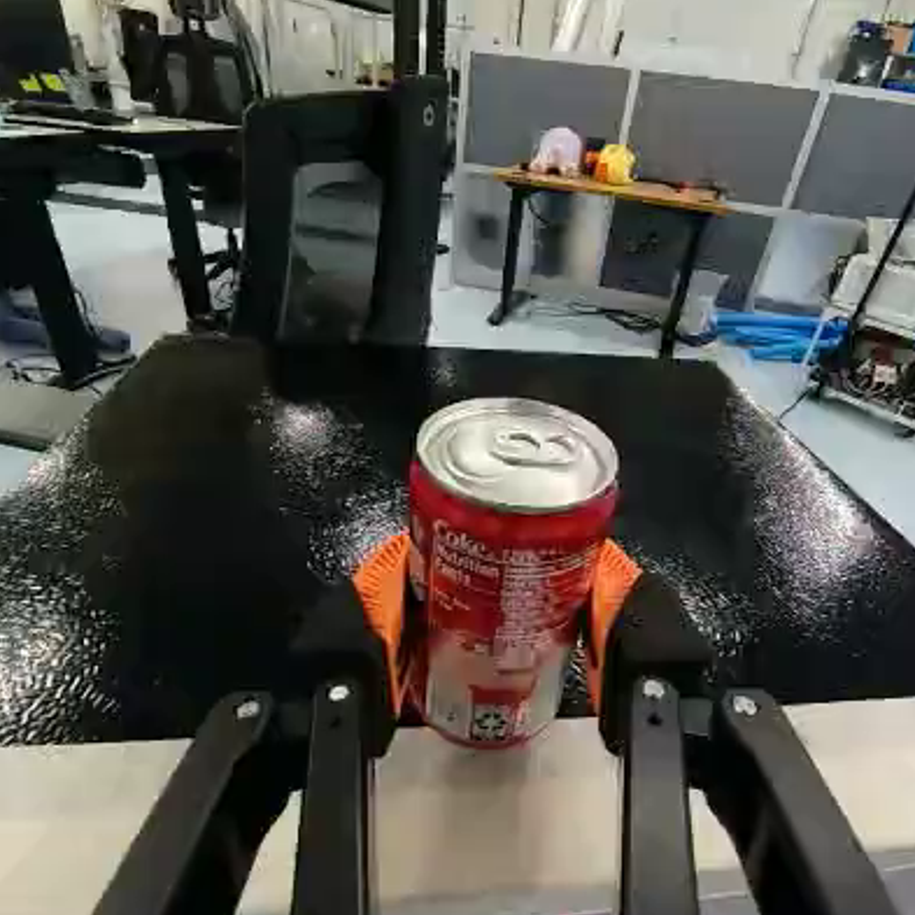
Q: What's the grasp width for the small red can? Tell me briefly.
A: About 49mm, judging by the image.
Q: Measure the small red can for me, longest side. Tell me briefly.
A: I'd guess 107mm.
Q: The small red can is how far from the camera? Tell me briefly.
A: Estimated at 133mm.
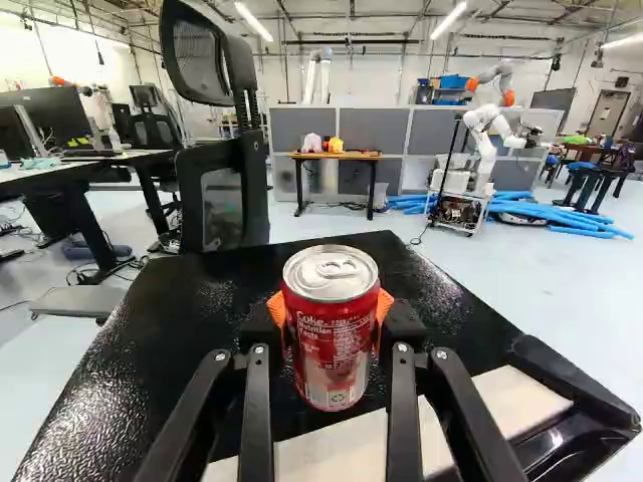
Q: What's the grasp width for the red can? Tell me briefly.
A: About 50mm, judging by the image.
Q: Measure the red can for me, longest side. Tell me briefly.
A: I'd guess 118mm.
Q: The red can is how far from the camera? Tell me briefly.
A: Estimated at 133mm.
